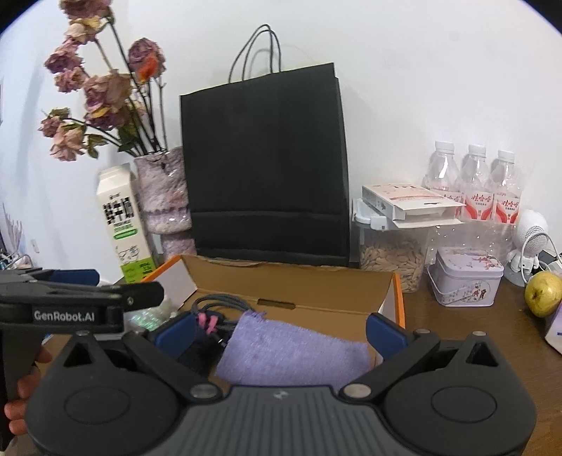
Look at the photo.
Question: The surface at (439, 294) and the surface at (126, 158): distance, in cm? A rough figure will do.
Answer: 73

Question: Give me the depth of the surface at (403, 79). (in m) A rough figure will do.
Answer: 0.32

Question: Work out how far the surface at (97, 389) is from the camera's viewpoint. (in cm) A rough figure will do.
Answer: 5

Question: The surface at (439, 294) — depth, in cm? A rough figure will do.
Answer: 33

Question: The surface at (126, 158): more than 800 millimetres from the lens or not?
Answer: no

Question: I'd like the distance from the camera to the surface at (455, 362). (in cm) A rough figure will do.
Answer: 6

